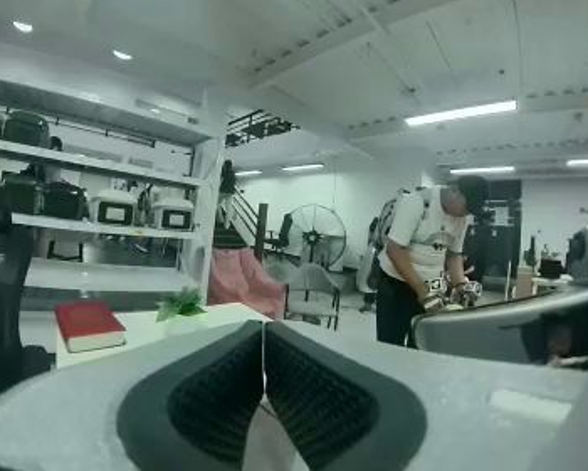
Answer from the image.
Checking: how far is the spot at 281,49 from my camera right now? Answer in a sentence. The distance between the lens and the spot at 281,49 is 2.25 metres.
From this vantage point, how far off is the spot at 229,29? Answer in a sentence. The spot at 229,29 lies at roughly 1.92 metres from the camera.
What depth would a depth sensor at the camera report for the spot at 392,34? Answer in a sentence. Seen from the camera, the spot at 392,34 lies at a depth of 1.86 metres.
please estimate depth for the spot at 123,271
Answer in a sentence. The camera is separated from the spot at 123,271 by 1.69 metres.
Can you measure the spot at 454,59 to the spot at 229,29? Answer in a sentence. The spot at 229,29 lies at a distance from the spot at 454,59 of about 2.33 metres.
